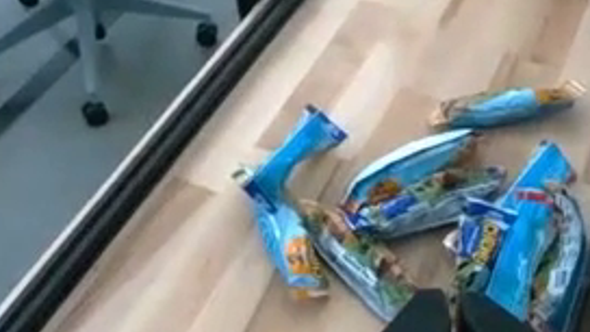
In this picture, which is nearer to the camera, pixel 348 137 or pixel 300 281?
pixel 300 281

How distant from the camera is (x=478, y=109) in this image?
572mm

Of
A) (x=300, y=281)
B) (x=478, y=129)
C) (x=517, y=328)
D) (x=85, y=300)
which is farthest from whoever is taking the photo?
(x=478, y=129)

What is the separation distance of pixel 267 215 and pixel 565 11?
0.38 m

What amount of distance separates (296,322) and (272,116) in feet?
0.68

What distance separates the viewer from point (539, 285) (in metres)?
0.46

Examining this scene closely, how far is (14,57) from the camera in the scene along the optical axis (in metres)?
2.15

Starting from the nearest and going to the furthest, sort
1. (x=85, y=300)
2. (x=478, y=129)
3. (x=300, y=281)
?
1. (x=300, y=281)
2. (x=85, y=300)
3. (x=478, y=129)

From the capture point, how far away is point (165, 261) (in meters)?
0.54

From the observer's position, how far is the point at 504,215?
482 mm

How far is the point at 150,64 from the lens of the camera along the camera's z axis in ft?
6.76

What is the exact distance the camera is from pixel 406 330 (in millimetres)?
88

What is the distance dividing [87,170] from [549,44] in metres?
1.39

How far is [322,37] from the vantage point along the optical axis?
2.268 ft

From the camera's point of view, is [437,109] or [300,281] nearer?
[300,281]

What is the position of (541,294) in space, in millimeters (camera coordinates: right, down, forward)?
(164, 85, 449)

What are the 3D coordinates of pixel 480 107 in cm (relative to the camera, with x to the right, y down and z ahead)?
(15.5, -4.9, 57.2)

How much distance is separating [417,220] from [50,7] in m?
1.76

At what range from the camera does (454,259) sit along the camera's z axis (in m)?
0.50

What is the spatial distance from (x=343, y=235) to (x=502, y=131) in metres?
0.18

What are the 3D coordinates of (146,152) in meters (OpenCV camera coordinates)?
(-0.119, -0.010, 0.595)

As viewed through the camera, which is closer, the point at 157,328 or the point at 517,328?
the point at 517,328

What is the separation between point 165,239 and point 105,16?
1721 millimetres
